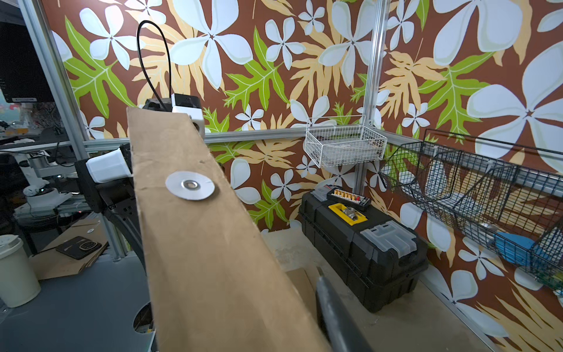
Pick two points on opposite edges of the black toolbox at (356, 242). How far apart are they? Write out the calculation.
Real span ~ 24.1 cm
Edge pixels: (330, 265), (389, 216)
Span in the image = sqrt((389 - 330)**2 + (265 - 216)**2) = 77 px
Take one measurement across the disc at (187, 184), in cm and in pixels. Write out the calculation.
Real span ~ 2.6 cm
Edge pixels: (166, 179), (213, 191)
Span in the image = sqrt((213 - 166)**2 + (191 - 179)**2) = 49 px
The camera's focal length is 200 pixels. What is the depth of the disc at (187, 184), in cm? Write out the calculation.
Distance from the camera = focal length * real span / span in the image = 200 * 2.6 / 49 = 10.6 cm
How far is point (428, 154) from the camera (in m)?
0.57
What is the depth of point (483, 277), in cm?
50.7
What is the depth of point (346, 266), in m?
0.59
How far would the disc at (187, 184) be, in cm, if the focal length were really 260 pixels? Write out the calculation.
Distance from the camera = focal length * real span / span in the image = 260 * 2.6 / 49 = 13.8 cm
